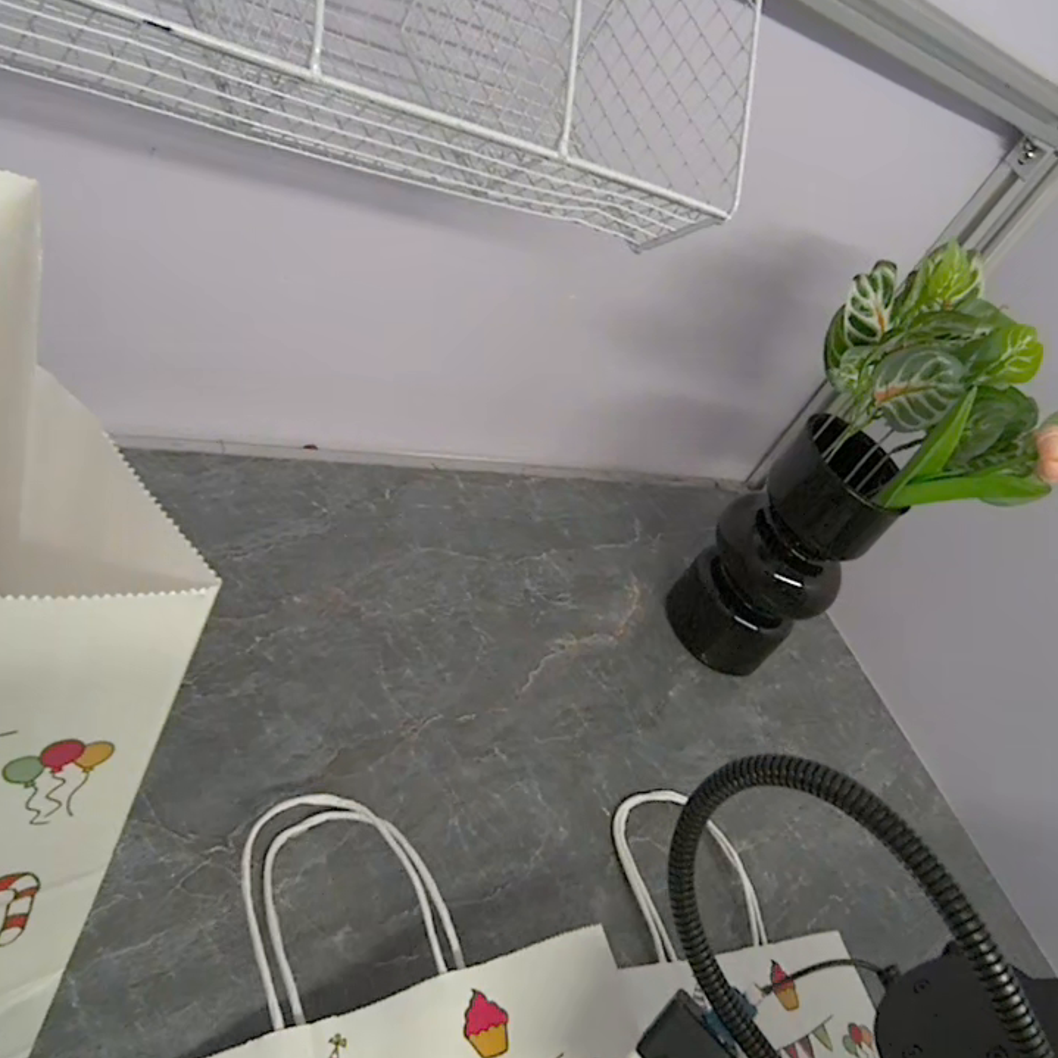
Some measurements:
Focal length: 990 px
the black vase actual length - 20 centimeters.
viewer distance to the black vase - 69 centimeters.
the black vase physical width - 10 centimeters.
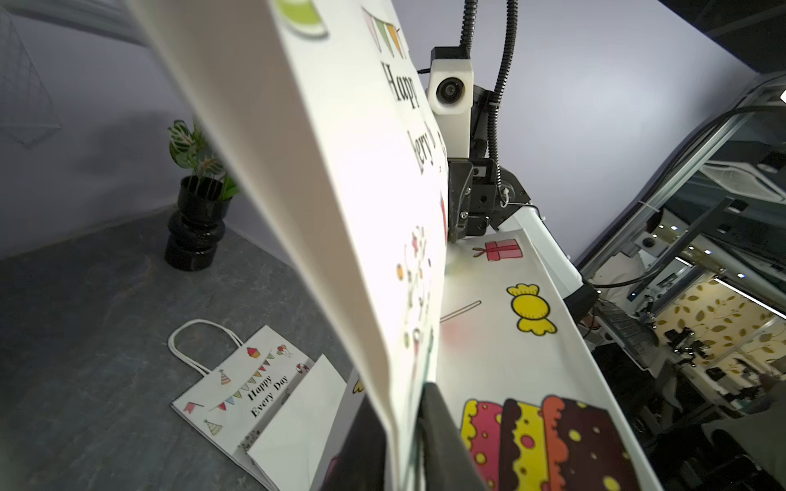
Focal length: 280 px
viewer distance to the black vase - 58 centimeters.
